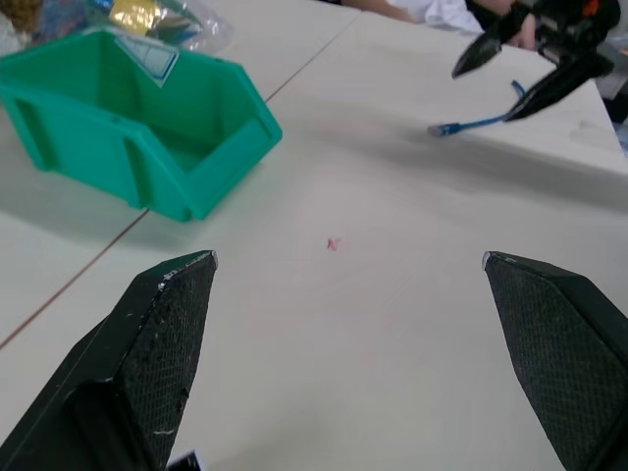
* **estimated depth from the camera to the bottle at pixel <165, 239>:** bottle not found
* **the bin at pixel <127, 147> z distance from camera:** 23.5 centimetres
